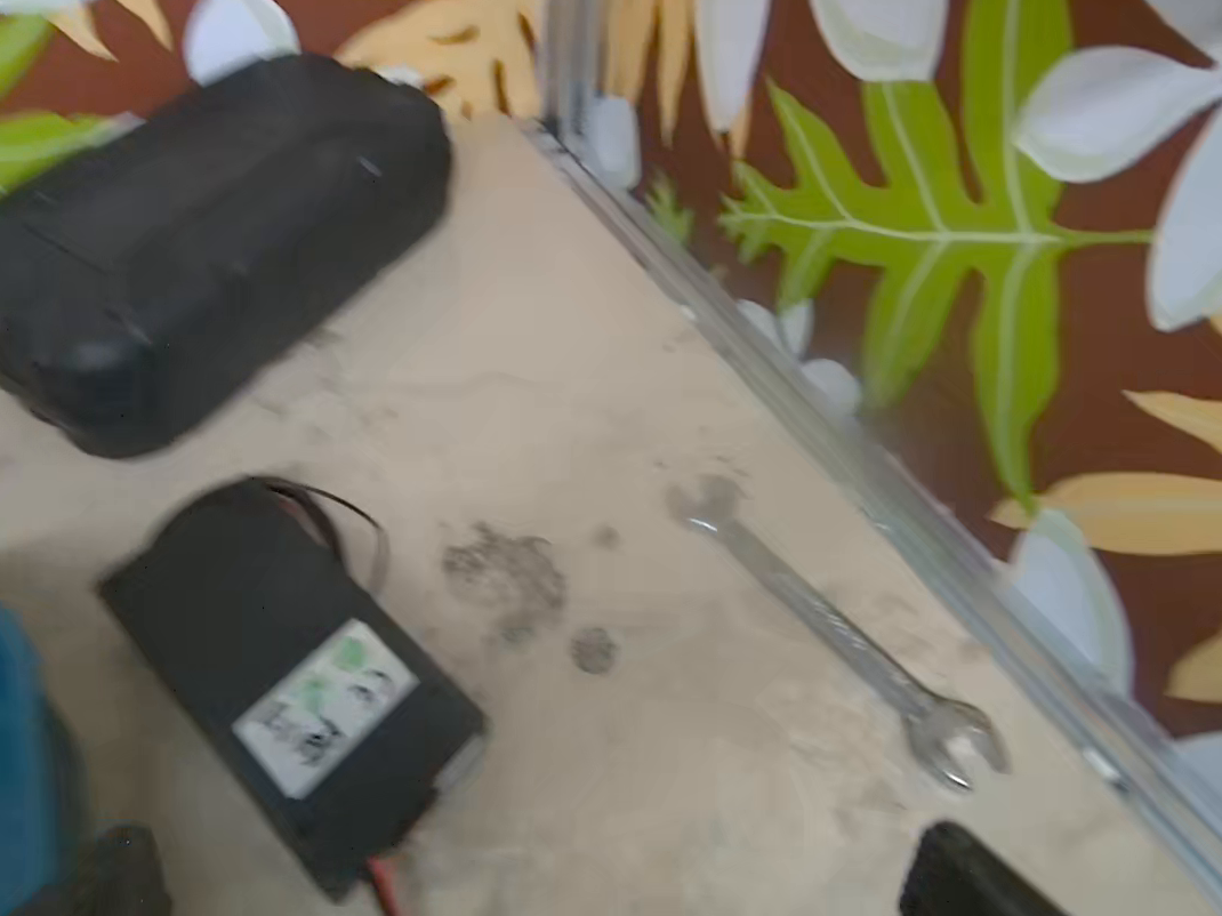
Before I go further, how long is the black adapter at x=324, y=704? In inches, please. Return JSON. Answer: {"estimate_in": 5.5}
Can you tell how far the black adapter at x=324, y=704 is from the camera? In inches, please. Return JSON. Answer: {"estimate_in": 10.0}
